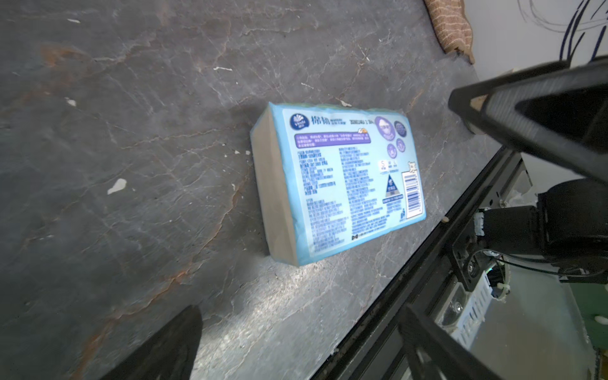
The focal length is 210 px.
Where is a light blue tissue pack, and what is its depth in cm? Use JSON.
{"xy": [345, 195], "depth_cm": 14.5}
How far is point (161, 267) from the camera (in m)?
0.14
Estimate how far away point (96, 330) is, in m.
0.12
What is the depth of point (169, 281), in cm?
14.0
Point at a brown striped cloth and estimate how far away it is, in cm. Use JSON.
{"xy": [459, 28], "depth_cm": 40.7}
